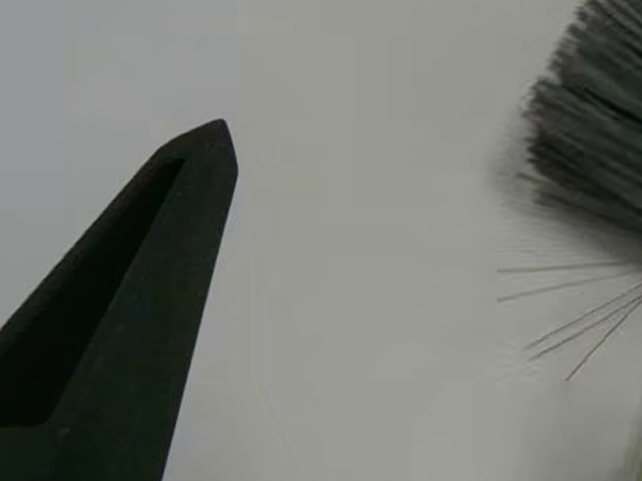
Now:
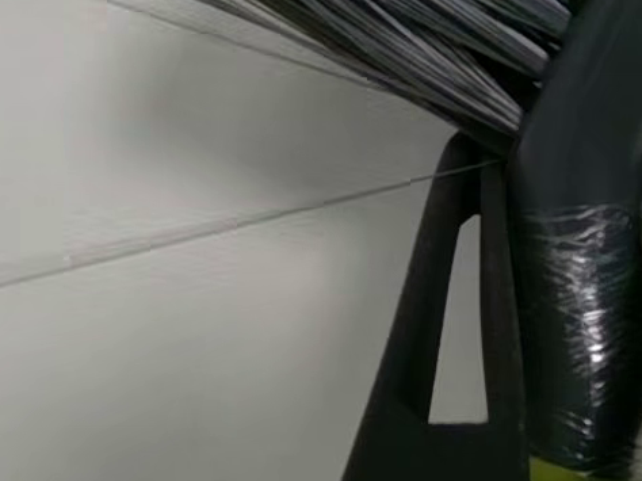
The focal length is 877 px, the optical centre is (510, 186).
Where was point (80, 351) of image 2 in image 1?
[372, 273]
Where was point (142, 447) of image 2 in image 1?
[403, 330]
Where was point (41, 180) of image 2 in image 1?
[359, 176]
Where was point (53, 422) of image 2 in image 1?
[351, 312]
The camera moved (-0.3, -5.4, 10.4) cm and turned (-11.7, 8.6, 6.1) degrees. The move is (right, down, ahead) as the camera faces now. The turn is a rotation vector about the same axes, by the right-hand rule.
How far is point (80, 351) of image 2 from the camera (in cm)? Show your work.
Match in image 1: (372, 273)
Lens distortion: small
With the camera's turn undone = (372, 273) rotated by (11.7, -8.6, -6.1) degrees = (234, 115)
Disparity in y = 115 - 351 = -236 px
Pixels from centre = 115 - 186 = -71 px
Depth = (focal length · move down - pixels from centre · move ahead) / disparity = (877 · (-5.4) - (-71) · 10.4) / (-236) = (-4735.8 - (-738.4)) / (-236) = -3997.4 / (-236) = 16.9 cm
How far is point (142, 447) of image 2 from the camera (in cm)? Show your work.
Match in image 1: (403, 330)
Lens distortion: small
With the camera's turn undone = (403, 330) rotated by (11.7, -8.6, -6.1) degrees = (275, 169)
Disparity in y = 169 - 447 = -278 px
Pixels from centre = 169 - 186 = -17 px
Depth = (focal length · move down - pixels from centre · move ahead) / disparity = (877 · (-5.4) - (-17) · 10.4) / (-278) = (-4735.8 - (-176.8)) / (-278) = -4559 / (-278) = 16.4 cm
